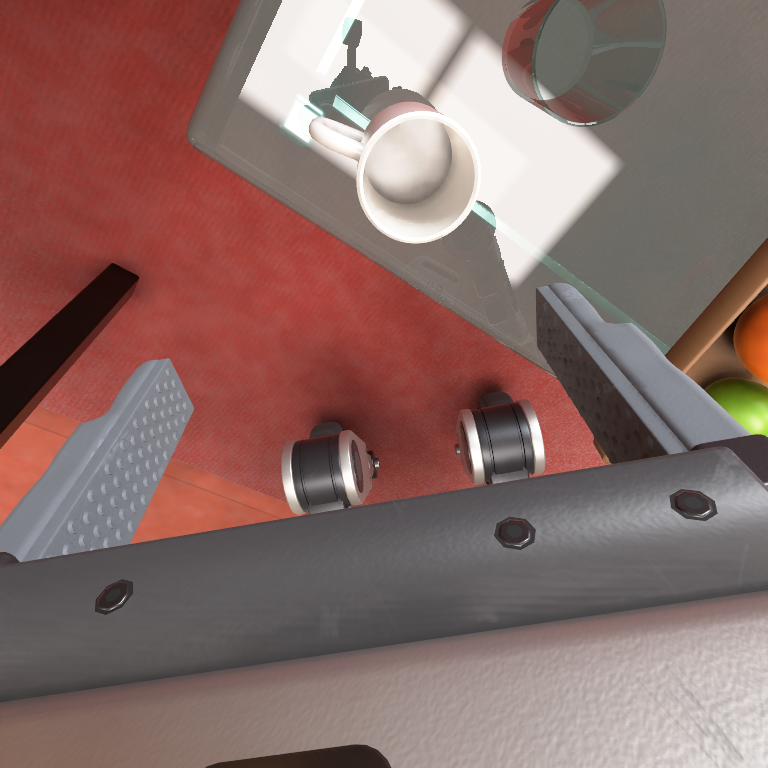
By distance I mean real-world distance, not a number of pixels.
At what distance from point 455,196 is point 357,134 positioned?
3.26 inches

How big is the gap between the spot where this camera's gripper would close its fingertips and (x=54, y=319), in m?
0.700

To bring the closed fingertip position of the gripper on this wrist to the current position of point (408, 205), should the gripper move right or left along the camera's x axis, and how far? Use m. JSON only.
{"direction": "right", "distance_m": 0.029}

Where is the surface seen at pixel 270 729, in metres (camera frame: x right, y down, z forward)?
(-0.010, 0.032, 0.045)

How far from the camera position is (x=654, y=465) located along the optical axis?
0.207 feet

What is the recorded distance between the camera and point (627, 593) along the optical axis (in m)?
0.050

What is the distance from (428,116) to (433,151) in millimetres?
85

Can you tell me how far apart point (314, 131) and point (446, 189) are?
0.113 metres

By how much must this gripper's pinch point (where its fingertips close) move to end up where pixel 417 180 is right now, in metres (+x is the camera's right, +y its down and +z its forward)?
(0.035, -0.150, 0.236)

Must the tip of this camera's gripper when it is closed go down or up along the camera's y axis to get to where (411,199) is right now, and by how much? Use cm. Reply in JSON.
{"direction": "up", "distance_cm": 13.8}

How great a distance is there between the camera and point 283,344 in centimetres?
96.6

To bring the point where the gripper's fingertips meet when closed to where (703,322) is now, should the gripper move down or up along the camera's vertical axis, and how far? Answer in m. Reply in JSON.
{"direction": "up", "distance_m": 0.048}

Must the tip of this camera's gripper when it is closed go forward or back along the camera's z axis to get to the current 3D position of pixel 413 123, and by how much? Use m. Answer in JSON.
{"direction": "forward", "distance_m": 0.212}

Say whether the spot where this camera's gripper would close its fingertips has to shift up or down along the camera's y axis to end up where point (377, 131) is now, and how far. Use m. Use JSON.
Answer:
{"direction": "up", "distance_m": 0.142}

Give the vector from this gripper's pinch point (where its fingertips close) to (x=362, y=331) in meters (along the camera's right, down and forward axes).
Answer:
(-0.033, -0.092, 0.806)

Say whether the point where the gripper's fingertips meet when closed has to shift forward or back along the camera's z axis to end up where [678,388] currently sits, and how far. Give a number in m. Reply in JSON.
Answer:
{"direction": "back", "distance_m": 0.059}

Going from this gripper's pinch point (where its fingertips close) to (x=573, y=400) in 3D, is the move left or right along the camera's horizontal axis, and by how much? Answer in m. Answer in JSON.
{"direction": "right", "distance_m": 0.058}

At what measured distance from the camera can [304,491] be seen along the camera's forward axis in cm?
62.5

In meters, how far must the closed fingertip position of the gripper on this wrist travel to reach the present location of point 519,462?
0.503

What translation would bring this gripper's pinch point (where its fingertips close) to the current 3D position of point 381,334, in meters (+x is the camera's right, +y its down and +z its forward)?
(0.004, -0.087, 0.813)
